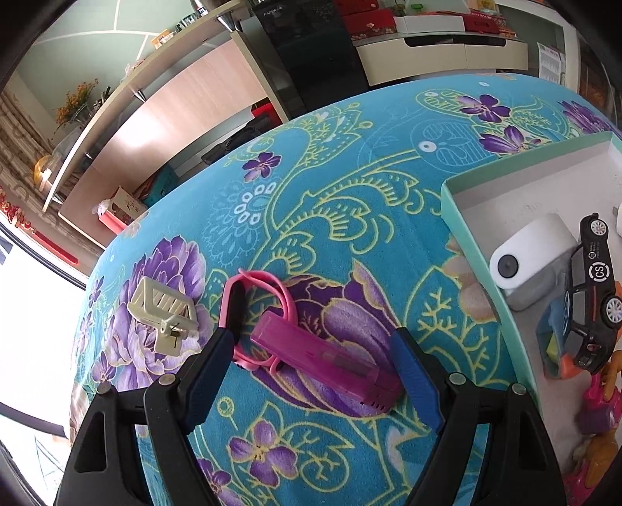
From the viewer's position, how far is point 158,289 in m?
0.147

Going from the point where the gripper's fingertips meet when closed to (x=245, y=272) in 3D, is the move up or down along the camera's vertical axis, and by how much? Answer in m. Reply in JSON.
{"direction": "up", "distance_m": 0.034}

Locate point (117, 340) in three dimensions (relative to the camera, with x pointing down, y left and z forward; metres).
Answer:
(0.083, 0.221, 0.198)

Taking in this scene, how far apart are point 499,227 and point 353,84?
1102 millimetres

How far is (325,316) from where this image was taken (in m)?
0.133

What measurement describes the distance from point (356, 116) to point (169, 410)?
260mm

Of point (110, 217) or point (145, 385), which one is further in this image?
point (110, 217)

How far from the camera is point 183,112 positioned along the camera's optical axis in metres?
0.922

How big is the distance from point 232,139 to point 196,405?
91.4 cm

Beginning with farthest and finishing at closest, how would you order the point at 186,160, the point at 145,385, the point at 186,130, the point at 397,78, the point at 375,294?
the point at 186,160
the point at 186,130
the point at 397,78
the point at 145,385
the point at 375,294

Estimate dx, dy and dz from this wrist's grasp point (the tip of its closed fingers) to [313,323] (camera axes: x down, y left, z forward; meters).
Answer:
(-0.005, -0.001, 0.005)

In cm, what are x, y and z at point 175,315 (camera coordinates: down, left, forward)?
(3.0, 8.5, 13.2)

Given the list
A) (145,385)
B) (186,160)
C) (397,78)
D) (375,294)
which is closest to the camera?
(375,294)

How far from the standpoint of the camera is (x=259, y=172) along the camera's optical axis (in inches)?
8.41

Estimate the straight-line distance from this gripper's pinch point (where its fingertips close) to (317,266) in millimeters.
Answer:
42

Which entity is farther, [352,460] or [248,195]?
[248,195]

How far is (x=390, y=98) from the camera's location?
201 millimetres

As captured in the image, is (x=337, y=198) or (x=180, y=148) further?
(x=180, y=148)

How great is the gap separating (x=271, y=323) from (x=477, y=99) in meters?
0.290

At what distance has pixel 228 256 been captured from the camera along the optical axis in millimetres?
180

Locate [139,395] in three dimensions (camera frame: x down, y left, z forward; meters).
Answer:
(0.046, 0.062, 0.061)

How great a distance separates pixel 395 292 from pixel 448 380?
6.2 centimetres

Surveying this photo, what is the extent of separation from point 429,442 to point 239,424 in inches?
4.15

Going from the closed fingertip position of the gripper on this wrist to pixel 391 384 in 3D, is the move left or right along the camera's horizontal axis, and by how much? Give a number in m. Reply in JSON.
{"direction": "right", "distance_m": 0.037}

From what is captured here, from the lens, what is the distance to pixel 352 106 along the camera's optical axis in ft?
0.700

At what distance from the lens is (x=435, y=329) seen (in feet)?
0.345

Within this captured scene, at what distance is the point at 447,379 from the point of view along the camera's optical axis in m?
0.068
